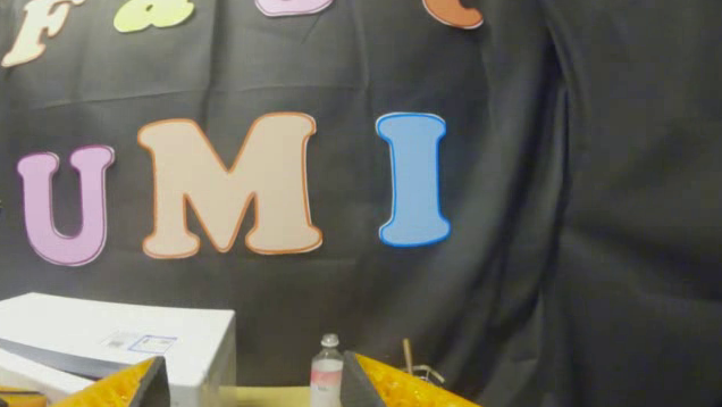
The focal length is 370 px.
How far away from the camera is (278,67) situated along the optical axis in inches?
27.33

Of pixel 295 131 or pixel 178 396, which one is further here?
pixel 295 131

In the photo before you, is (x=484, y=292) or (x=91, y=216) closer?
(x=91, y=216)

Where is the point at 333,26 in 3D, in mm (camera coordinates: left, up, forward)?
(35, 447, 730)

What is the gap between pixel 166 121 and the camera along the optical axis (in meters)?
0.636

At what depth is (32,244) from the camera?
21.65 inches

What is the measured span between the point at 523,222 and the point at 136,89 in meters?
0.913

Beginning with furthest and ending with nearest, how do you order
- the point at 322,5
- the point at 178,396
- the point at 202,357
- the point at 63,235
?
the point at 322,5
the point at 63,235
the point at 202,357
the point at 178,396

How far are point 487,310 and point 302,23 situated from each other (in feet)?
2.688

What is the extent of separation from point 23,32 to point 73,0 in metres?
0.191

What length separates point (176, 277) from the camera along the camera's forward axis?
610 mm

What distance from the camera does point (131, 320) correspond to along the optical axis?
1.380 feet

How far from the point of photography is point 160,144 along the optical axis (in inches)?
24.56

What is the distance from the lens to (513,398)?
73.6 cm

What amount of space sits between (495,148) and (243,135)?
0.536m

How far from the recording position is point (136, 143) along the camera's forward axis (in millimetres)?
620

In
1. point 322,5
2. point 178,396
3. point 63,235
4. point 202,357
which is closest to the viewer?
point 178,396

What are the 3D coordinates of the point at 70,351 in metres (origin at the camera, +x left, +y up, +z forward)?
(0.308, -0.196, 0.275)

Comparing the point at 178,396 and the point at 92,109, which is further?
the point at 92,109

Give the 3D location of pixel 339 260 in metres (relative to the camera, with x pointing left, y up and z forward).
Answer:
(0.037, -0.122, 0.676)

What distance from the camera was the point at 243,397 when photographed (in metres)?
0.576

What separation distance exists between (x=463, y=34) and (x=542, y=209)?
0.492 m

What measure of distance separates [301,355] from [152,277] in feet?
1.122
